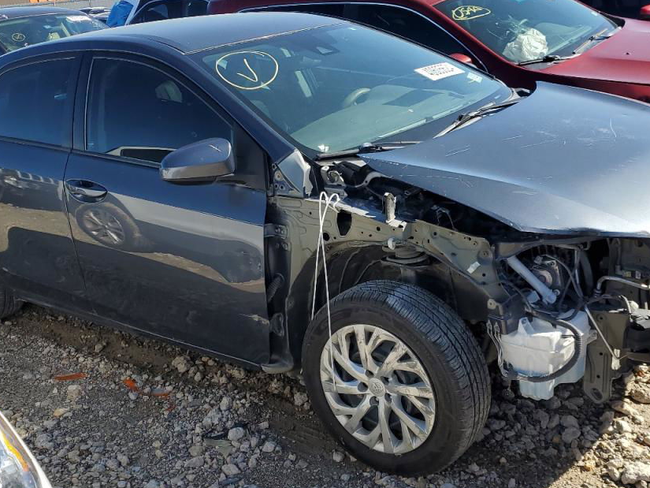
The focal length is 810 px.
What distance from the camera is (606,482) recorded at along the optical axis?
309 cm

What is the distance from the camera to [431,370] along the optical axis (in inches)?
115

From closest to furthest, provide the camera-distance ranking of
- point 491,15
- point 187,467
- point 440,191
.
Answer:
point 440,191, point 187,467, point 491,15

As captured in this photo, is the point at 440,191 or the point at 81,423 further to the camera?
the point at 81,423

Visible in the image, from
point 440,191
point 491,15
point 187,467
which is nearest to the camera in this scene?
point 440,191

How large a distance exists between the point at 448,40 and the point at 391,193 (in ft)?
9.82

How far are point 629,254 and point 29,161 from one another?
294cm

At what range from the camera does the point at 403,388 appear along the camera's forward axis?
3029mm

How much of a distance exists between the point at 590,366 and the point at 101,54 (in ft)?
8.77

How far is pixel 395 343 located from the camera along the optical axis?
3030 millimetres

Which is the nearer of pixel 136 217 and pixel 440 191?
pixel 440 191

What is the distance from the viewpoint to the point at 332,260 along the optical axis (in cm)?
330

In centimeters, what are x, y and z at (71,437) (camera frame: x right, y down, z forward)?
(-121, 92, 383)

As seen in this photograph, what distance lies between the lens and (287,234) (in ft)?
10.8

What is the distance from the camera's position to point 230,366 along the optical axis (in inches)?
166

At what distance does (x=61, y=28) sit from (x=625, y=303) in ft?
29.5

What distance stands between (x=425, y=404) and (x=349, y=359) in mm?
354

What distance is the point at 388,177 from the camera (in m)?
3.10

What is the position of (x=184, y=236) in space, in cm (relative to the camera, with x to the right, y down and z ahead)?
(-61, -3, 352)

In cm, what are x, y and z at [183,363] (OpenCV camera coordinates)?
(-75, 64, 429)

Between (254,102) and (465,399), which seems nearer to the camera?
(465,399)

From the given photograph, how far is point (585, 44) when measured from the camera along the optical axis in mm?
5953

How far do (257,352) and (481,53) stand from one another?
3087 mm
